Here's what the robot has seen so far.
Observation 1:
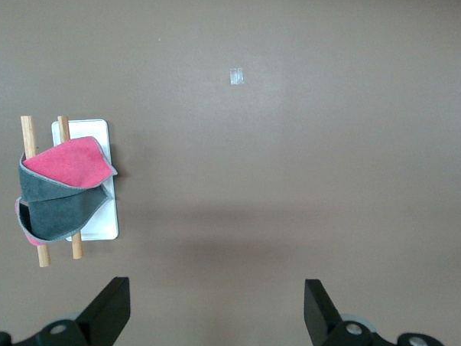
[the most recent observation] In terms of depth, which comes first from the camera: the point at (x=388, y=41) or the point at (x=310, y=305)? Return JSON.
{"value": "point at (x=310, y=305)"}
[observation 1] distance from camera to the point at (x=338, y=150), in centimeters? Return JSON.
{"value_cm": 57.8}
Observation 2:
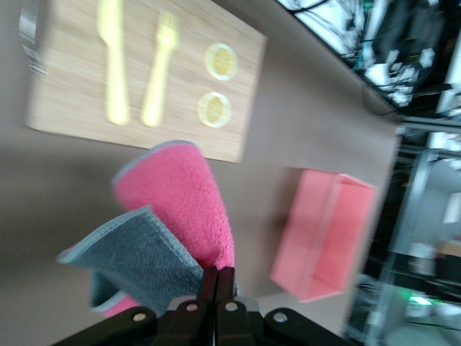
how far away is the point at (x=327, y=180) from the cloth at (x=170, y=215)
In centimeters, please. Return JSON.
{"value_cm": 61.5}
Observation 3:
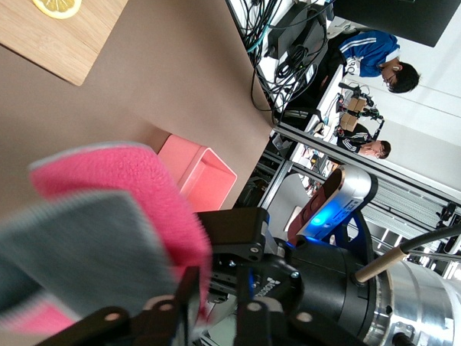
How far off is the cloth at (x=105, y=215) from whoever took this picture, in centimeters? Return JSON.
{"value_cm": 16.7}
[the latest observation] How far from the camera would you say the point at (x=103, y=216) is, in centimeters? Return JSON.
{"value_cm": 16.7}
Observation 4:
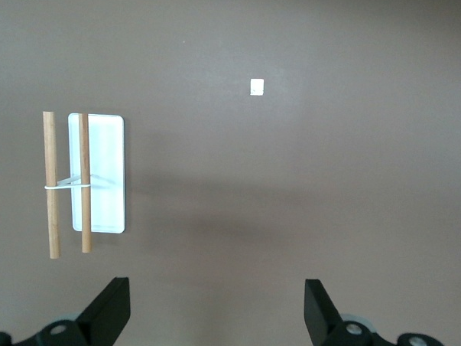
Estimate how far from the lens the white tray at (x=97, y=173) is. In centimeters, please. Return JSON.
{"value_cm": 60.0}
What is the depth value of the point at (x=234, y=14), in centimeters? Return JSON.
{"value_cm": 54.5}
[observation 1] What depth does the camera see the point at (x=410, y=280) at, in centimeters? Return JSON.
{"value_cm": 60.7}
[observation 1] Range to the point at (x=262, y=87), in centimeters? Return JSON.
{"value_cm": 56.6}
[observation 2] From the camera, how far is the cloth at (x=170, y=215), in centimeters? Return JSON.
{"value_cm": 16.5}
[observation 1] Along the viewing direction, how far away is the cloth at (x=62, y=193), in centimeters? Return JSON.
{"value_cm": 47.1}
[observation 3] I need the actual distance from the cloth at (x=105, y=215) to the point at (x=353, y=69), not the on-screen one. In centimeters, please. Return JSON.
{"value_cm": 273.9}
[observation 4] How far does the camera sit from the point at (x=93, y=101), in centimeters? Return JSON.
{"value_cm": 57.9}
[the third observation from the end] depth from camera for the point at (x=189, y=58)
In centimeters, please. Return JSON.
{"value_cm": 46.2}
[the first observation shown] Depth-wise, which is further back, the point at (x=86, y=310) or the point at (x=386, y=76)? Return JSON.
{"value": "point at (x=386, y=76)"}
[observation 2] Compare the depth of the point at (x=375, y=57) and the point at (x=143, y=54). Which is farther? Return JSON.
{"value": "point at (x=375, y=57)"}
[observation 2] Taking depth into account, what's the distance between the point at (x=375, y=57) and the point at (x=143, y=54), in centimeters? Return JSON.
{"value_cm": 77.3}
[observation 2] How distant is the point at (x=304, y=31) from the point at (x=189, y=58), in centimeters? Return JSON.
{"value_cm": 32.7}
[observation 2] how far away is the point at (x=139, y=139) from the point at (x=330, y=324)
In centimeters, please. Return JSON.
{"value_cm": 110.3}
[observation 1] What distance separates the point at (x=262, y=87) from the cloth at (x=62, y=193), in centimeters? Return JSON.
{"value_cm": 39.3}
